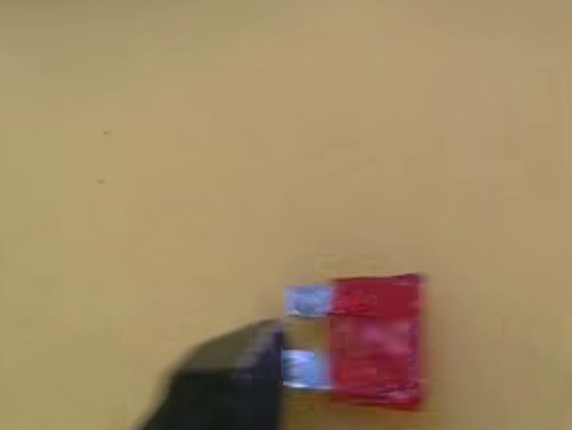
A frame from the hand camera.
The distance between the lens and the point at (x=571, y=403) is 9.6 centimetres.
The distance between the lens and the point at (x=36, y=411) is 9.8 centimetres.
The distance between the lens and the point at (x=430, y=272) is 10.5 centimetres.
The distance between the lens and the point at (x=217, y=427) is 7.0 centimetres.
